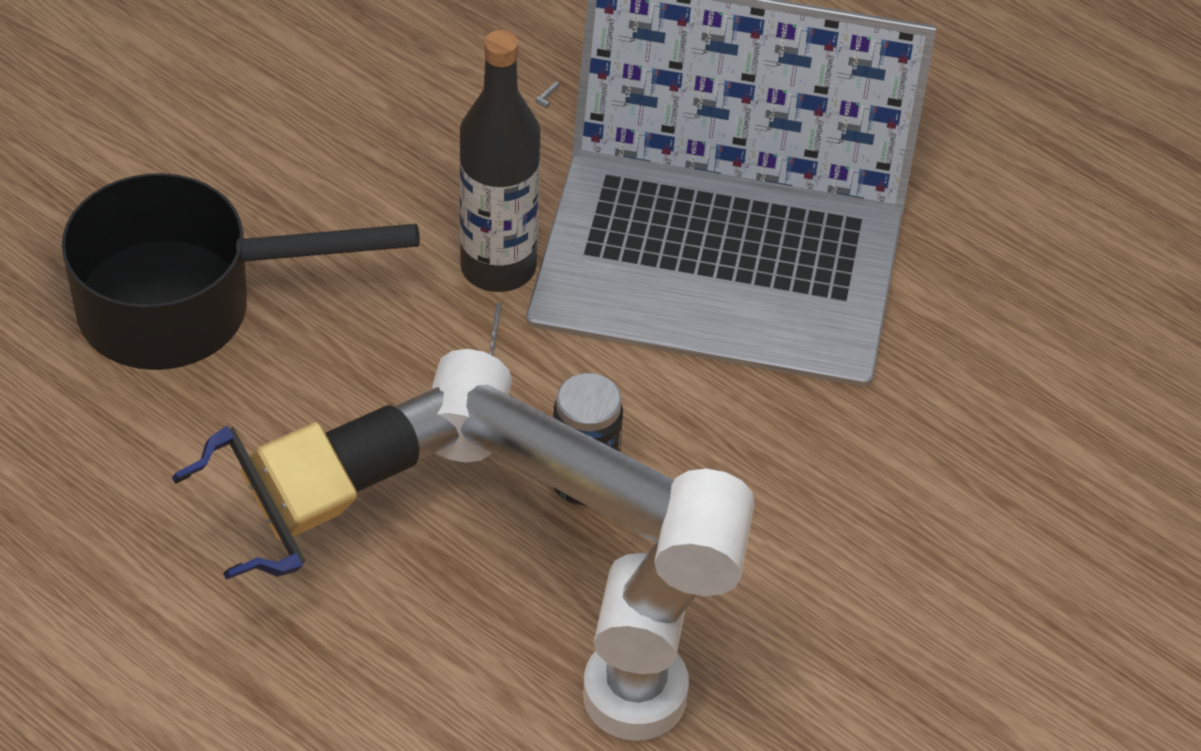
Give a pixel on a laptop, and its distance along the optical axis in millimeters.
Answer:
(737,182), 2720 millimeters

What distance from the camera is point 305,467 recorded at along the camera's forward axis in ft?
7.507

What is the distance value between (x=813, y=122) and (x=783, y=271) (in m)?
0.153

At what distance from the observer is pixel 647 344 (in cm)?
258.8

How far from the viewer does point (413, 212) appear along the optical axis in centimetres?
269.6

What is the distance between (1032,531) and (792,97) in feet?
1.646

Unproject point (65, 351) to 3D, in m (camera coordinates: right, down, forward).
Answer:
(-0.512, -0.023, 2.565)

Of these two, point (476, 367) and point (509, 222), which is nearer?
point (476, 367)

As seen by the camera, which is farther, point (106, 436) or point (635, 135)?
point (635, 135)

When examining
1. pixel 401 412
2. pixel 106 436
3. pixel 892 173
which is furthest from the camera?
pixel 892 173

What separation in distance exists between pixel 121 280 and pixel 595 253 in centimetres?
46.4

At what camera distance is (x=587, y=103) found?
270.0 cm

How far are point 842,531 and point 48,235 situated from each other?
84.1 cm

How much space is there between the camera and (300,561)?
2276 millimetres

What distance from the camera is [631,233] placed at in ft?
8.766

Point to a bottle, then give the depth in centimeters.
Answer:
(499, 176), 250.6 centimeters

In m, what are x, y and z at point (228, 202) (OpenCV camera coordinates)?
(-0.356, -0.166, 2.566)

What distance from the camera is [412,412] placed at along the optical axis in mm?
2353

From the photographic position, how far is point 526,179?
2524 mm
